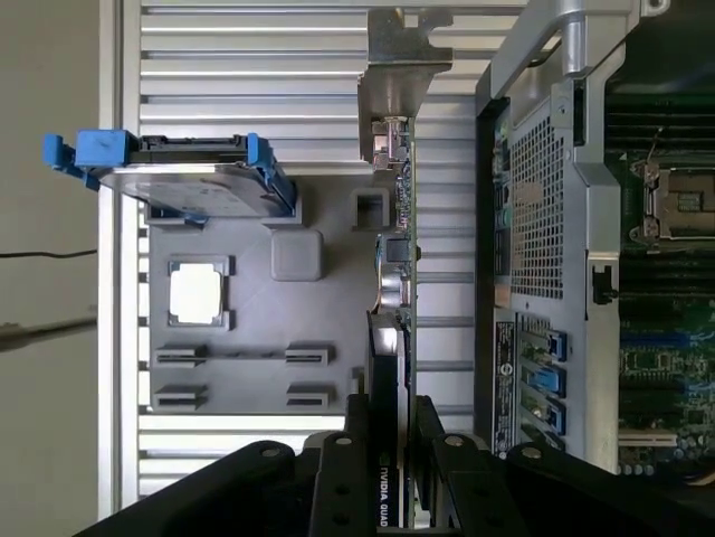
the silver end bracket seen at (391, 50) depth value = 0.131 metres
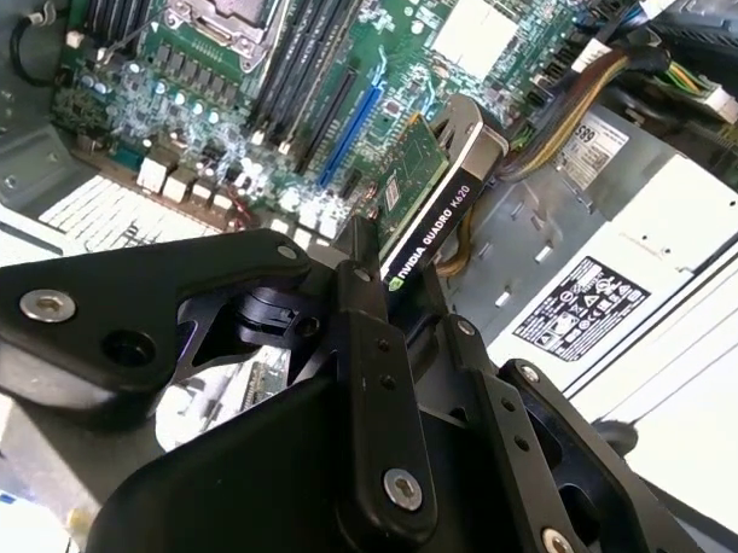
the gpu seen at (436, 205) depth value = 0.129 metres
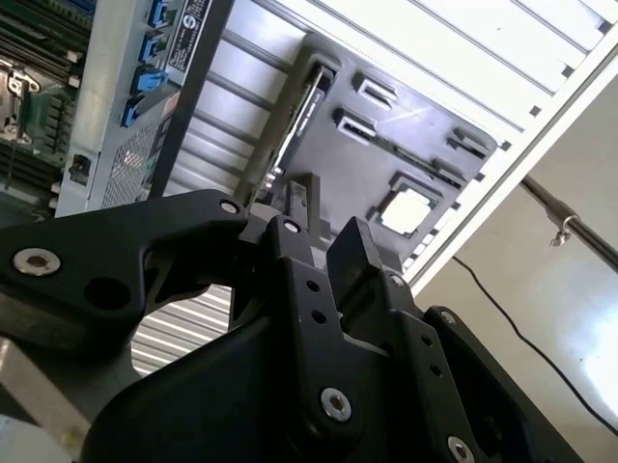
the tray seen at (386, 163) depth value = 0.391 metres
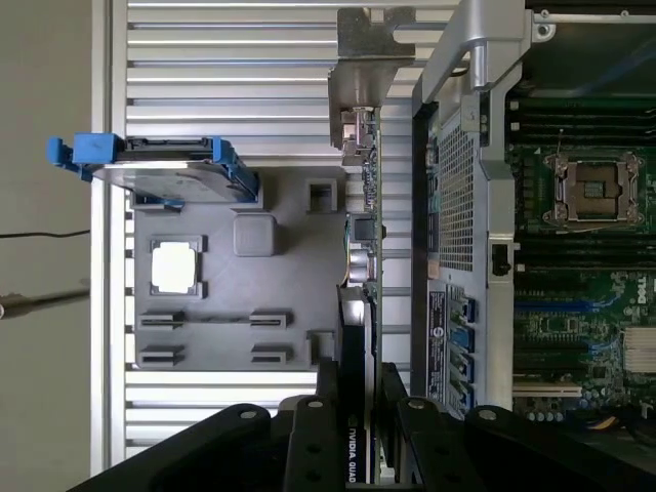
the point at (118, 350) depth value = 0.420 metres
